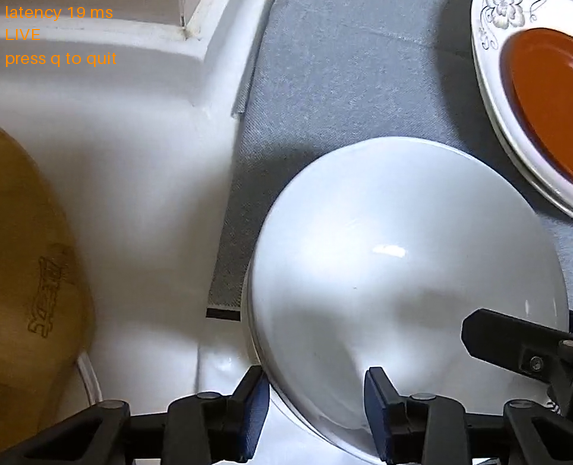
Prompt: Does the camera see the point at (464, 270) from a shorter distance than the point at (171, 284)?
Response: Yes.

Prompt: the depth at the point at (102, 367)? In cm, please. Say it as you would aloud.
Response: Twenty-one centimetres.

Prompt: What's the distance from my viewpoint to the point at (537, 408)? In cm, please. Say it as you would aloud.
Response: Eight centimetres.

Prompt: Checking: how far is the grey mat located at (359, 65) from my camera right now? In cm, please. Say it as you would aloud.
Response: Twenty-six centimetres.

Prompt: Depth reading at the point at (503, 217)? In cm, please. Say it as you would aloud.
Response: Fifteen centimetres.

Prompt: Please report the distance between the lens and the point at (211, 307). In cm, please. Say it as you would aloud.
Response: Twenty-two centimetres.

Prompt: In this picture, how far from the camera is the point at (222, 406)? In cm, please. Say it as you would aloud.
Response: Ten centimetres.

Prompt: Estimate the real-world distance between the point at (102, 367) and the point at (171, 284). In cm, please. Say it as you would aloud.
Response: Six centimetres.

